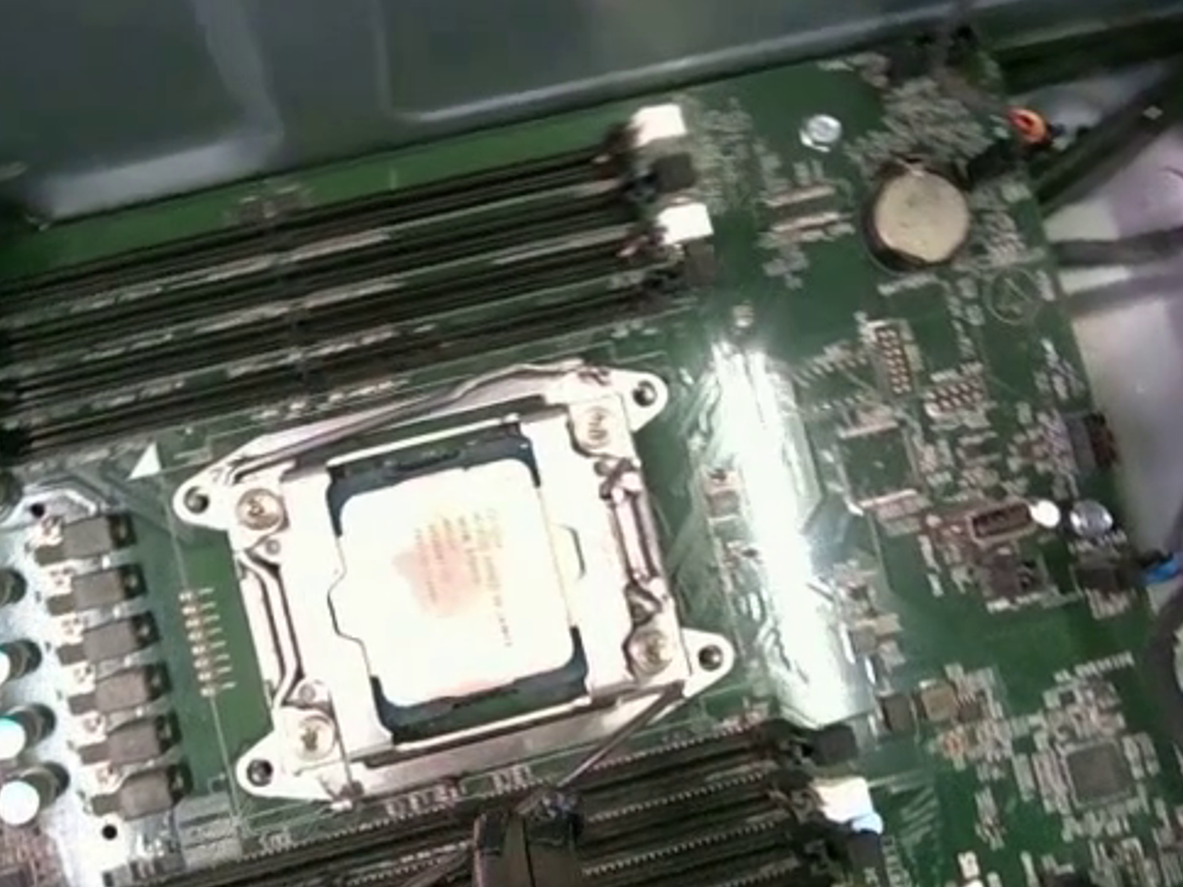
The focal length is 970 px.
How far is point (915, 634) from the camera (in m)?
0.204
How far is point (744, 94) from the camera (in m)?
0.210
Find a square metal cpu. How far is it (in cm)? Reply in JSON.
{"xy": [455, 590], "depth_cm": 19.2}
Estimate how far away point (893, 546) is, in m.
0.205
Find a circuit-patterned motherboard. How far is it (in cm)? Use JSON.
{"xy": [167, 553], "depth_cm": 19.8}
